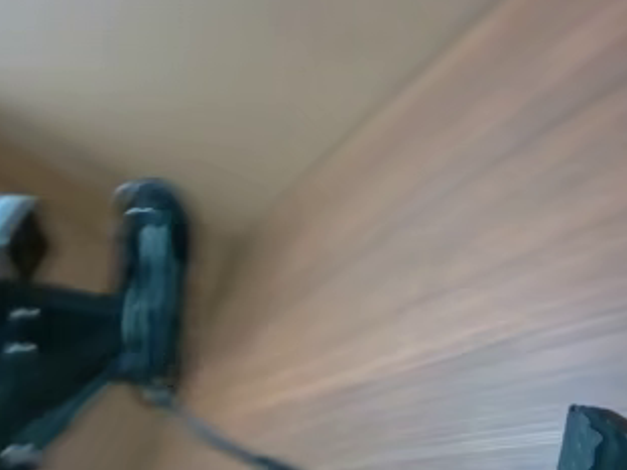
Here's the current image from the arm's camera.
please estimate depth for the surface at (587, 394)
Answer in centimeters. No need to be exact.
Roughly 32 centimeters.
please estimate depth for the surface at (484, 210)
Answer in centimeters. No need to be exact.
Roughly 48 centimeters.
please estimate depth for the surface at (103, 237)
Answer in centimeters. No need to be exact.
Roughly 108 centimeters.
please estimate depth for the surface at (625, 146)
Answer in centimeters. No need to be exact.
Roughly 38 centimeters.
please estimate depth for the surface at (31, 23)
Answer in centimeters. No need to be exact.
Roughly 86 centimeters.
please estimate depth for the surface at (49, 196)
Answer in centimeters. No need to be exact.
Roughly 106 centimeters.
